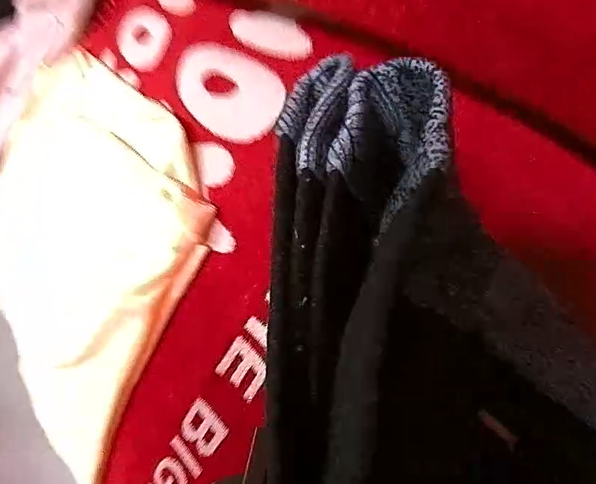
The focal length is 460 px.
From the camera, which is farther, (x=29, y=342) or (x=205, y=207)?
(x=29, y=342)

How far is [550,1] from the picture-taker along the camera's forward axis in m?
0.120

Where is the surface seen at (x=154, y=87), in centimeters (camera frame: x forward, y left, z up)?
(43.7, 14.4, 16.2)

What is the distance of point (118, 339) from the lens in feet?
1.132

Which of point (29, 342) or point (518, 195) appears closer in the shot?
point (518, 195)

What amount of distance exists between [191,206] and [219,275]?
0.057m

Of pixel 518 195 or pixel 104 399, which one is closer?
pixel 518 195

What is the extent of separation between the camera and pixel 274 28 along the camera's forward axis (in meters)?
0.355

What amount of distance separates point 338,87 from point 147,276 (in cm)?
27.2

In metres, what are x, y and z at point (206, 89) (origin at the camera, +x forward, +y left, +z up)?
(0.384, 0.079, 0.136)

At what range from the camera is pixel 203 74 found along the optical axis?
0.392 m

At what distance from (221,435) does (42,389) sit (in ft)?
0.848

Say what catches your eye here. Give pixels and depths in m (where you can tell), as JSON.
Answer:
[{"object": "pants", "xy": [362, 341]}, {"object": "pale yellow garment", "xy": [93, 267], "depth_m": 0.388}]

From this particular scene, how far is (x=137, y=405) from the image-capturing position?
0.336 metres

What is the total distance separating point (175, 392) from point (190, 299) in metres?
0.069

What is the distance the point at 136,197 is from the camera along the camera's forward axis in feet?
1.221

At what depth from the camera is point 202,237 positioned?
327mm

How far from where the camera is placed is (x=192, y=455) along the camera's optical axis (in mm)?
292
